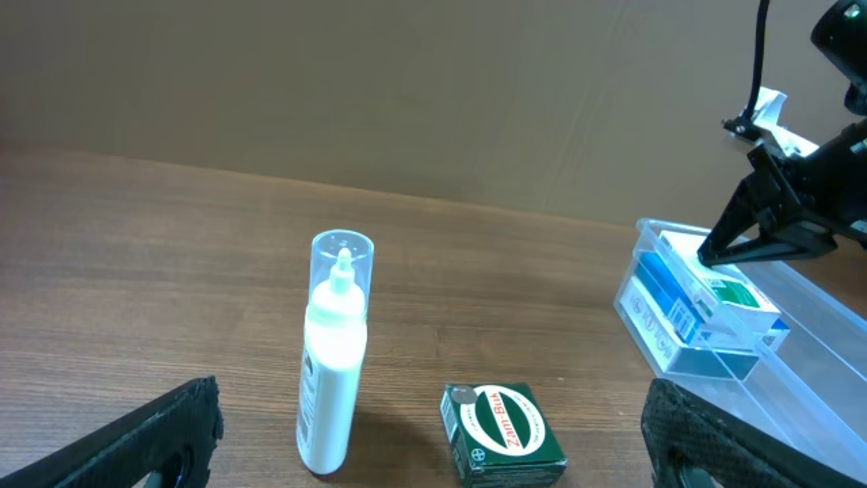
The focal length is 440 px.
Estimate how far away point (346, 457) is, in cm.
26.7
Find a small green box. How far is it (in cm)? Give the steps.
Pixel: (507, 452)
Endpoints: (447, 435), (553, 435)
Apparent span = 553 - 447 = 106 px
True span ≈ 6.7 cm
Distance = focal length · true span / apparent span = 440 · 6.7 / 106 = 27.8 cm
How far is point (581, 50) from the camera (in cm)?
54.7
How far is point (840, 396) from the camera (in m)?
0.344
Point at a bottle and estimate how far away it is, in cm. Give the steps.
Pixel: (342, 259)
Endpoints: (303, 350), (363, 354)
Apparent span = √((363 - 303)² + (354 - 350)²) = 60 px
True span ≈ 2.9 cm
Distance = focal length · true span / apparent span = 440 · 2.9 / 60 = 21.3 cm
